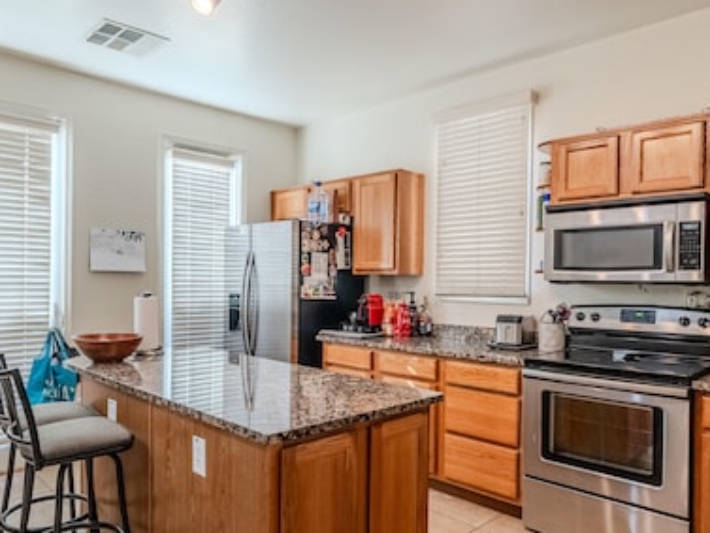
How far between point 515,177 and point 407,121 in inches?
44.7

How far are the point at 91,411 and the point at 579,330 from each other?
280cm

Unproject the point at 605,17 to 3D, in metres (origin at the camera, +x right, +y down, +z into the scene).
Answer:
(1.42, -1.41, 3.33)

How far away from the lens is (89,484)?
2345 mm

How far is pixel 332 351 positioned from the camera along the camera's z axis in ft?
14.1

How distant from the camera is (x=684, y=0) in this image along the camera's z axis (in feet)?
10.3

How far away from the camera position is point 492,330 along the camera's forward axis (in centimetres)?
408

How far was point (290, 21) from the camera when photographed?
3300mm

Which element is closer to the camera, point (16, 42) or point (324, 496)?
point (324, 496)

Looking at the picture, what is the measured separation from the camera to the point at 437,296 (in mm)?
4418

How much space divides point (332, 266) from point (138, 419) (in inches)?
100

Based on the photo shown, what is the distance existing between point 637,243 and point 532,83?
4.71 feet

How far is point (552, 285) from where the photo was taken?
12.4 feet

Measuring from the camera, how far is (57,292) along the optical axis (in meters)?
3.98

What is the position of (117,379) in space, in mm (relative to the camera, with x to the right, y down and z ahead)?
(-1006, 479, 2303)

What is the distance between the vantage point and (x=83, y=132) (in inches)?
163

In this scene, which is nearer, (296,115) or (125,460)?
(125,460)

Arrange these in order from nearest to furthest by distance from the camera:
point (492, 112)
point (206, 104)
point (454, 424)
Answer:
point (454, 424) < point (492, 112) < point (206, 104)

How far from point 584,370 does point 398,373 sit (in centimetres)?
127

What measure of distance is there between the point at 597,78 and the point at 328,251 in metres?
2.24

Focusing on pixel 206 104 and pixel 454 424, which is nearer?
pixel 454 424

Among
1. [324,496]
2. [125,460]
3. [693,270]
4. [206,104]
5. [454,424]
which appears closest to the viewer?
[324,496]

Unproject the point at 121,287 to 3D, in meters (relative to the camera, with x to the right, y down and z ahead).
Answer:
(-1.83, 0.16, 4.30)
